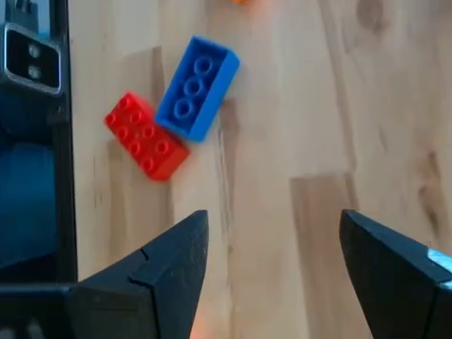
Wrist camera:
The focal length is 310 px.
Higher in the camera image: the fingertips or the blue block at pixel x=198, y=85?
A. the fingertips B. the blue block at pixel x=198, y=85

B

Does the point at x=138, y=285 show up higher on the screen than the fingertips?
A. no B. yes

A

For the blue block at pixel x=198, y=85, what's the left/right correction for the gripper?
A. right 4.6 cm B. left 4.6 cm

B

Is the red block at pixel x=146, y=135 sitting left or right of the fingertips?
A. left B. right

A

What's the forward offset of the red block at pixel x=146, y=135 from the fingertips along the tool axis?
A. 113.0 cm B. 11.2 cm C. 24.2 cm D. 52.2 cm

B

